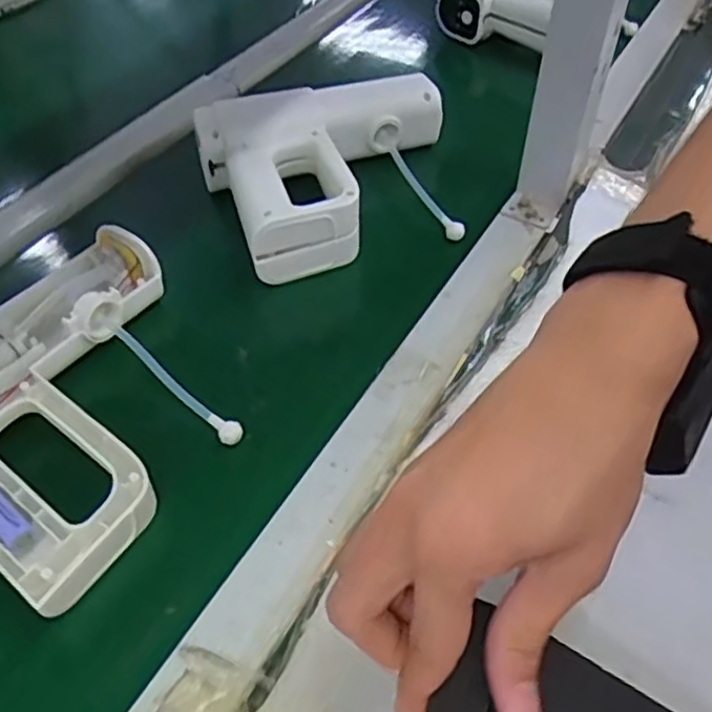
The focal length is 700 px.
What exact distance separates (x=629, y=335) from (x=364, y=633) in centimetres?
13.9

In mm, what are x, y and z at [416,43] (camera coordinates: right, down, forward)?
(69, -359, 807)

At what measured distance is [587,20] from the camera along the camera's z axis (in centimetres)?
46.3

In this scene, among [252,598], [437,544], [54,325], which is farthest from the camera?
[54,325]

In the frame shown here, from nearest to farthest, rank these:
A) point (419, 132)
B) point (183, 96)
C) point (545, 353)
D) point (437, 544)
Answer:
point (437, 544) → point (545, 353) → point (419, 132) → point (183, 96)

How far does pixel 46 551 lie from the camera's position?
1.154 feet

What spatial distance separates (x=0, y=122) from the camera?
3.010 feet

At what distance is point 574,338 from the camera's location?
24.7 centimetres

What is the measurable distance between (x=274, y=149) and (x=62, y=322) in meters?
0.220

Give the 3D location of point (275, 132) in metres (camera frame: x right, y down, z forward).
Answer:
(-0.065, -0.180, 0.568)

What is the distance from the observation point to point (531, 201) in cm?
56.2

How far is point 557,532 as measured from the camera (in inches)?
8.76

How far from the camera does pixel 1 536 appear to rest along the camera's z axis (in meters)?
0.356

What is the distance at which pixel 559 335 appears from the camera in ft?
0.828

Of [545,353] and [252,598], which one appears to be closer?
[545,353]

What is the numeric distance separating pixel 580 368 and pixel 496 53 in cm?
63.5

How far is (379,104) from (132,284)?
0.865 ft

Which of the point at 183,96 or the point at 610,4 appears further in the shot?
the point at 183,96

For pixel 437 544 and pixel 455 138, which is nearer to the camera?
pixel 437 544

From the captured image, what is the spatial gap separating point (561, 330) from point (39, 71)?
92.5 centimetres

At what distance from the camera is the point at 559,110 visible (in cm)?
51.0

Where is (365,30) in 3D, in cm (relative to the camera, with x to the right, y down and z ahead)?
(1.1, -36.8, 79.6)

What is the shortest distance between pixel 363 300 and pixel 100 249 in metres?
0.200
